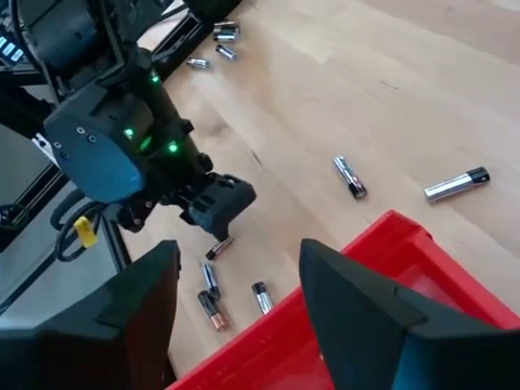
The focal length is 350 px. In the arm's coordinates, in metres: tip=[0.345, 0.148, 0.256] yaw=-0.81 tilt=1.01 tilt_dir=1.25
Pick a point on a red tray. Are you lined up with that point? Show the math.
Red tray: pixel (269, 361)
Spot straight below the gripper: (410, 331)
Error right in the picture ≈ -0.116 m
Error up in the picture ≈ -0.021 m
Picture right, in the arm's axes = (cos(yaw), sin(yaw)) = (cos(-0.81), sin(-0.81)) = (0.689, -0.724)
Picture up, in the arm's axes = (-sin(yaw), cos(yaw)) = (0.724, 0.689)
Move = error right × picture right + error up × picture up = -0.116 × (0.689, -0.724) + (-0.021) × (0.724, 0.689) = (-0.095, 0.070) m
New position = tip + move = (0.345, 0.148) + (-0.095, 0.070) = (0.250, 0.218) m
Length of the move = √((-0.095)² + 0.070²) = 0.118 m
Lined up (within 0.02 m)? 0.118 ≥ 0.02, so no
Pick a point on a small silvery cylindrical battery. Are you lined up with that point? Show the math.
Small silvery cylindrical battery: pixel (476, 177)
Spot straight below the gripper: (410, 331)
Error right in the picture ≈ 0.082 m
Error up in the picture ≈ 0.118 m
Picture right, in the arm's axes = (cos(yaw), sin(yaw)) = (cos(-0.81), sin(-0.81)) = (0.689, -0.724)
Picture up, in the arm's axes = (-sin(yaw), cos(yaw)) = (0.724, 0.689)
Move = error right × picture right + error up × picture up = 0.082 × (0.689, -0.724) + 0.118 × (0.724, 0.689) = (0.142, 0.022) m
New position = tip + move = (0.345, 0.148) + (0.142, 0.022) = (0.487, 0.170) m
Length of the move = √(0.142² + 0.022²) = 0.144 m
Lined up (within 0.02 m)? 0.144 ≥ 0.02, so no
